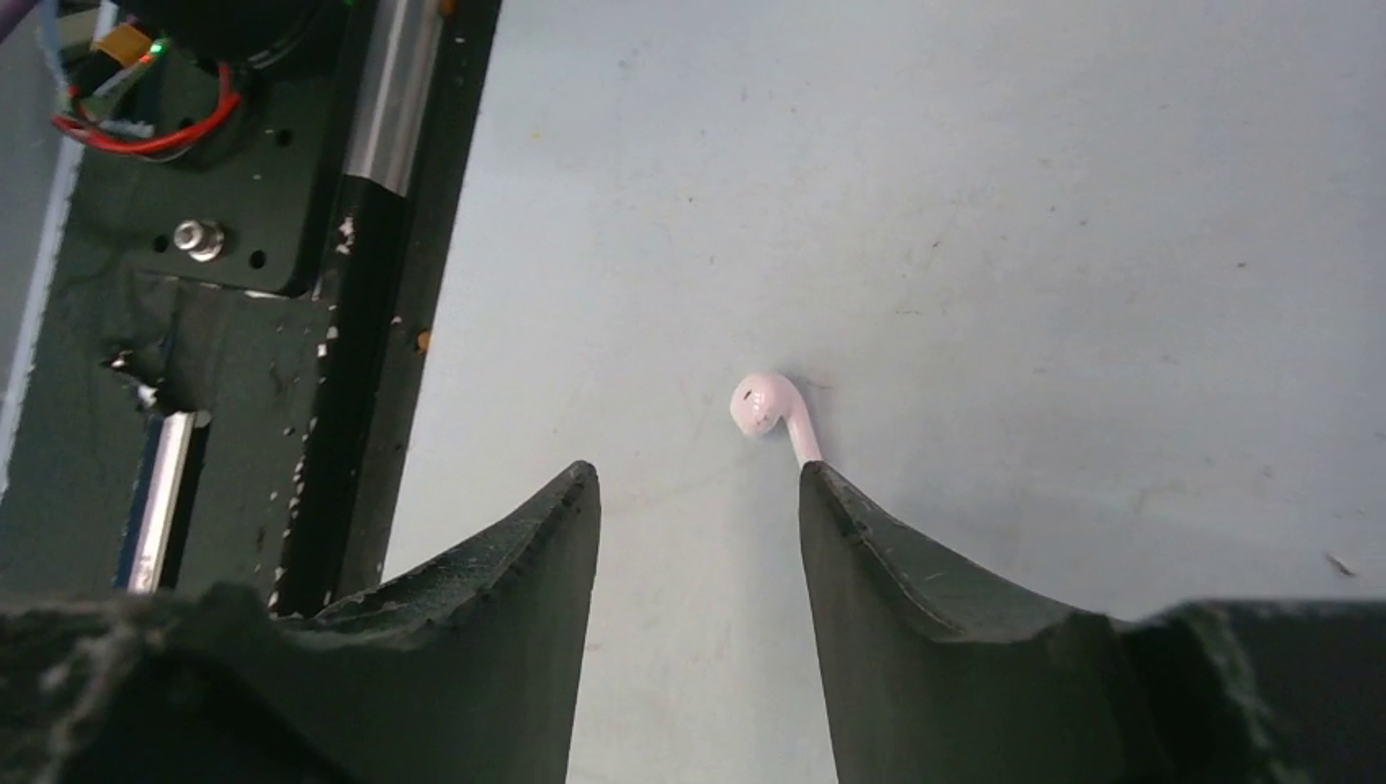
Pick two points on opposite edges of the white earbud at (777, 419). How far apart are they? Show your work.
True size: about 1.8 cm
Edges: (742, 432), (806, 410)
Size in the image = sqrt((806 - 742)^2 + (432 - 410)^2) = 68 px
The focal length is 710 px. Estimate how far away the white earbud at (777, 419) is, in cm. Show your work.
Depth = focal length * true size / size in the image = 710 * 1.8 / 68 = 18.8 cm
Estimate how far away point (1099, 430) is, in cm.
17.5
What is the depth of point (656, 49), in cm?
20.9
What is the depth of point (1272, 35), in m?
0.17
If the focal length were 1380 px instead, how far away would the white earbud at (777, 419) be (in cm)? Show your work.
Depth = focal length * true size / size in the image = 1380 * 1.8 / 68 = 36.5 cm
